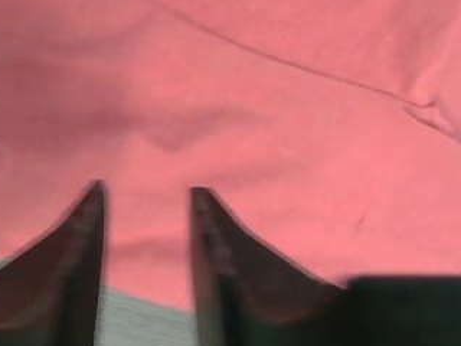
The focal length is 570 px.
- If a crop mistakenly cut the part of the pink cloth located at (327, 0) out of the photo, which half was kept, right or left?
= left
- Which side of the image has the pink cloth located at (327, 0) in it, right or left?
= right
